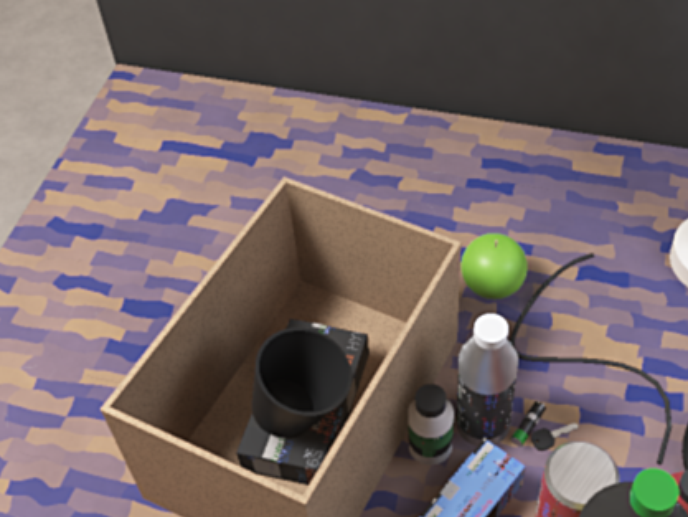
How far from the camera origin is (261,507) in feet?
2.88

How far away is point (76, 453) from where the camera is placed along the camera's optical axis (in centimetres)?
106.0

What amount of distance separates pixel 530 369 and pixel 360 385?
18.4 centimetres

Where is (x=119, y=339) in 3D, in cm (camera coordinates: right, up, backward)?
(-24.3, -8.8, -114.4)

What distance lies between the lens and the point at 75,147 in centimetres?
133.6

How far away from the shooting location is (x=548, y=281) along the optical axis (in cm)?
114.7

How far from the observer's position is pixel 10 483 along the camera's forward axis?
41.15 inches

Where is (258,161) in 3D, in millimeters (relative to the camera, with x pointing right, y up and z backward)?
(-108, 124, -1302)

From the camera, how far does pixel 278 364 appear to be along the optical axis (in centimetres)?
100.4

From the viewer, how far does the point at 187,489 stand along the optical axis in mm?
938

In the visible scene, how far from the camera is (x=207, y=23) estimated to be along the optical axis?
1.35 metres

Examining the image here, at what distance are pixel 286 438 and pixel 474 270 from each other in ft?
0.91
